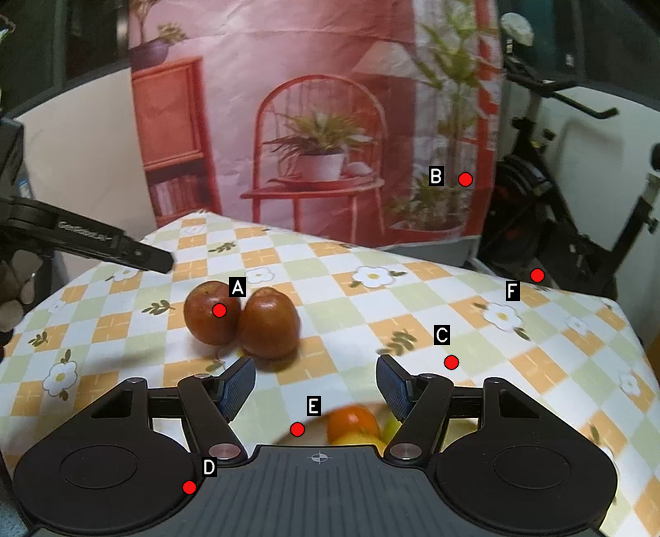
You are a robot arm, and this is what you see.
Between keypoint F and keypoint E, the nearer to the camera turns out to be keypoint E.
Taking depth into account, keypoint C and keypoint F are 116.5cm apart.
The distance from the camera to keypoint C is 27.5cm.
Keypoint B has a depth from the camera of 101.6cm.
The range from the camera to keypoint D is 4.5cm.
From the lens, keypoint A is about 28.0cm away.
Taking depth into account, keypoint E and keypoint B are 112.3cm apart.
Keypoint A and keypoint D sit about 24.6cm from each other.
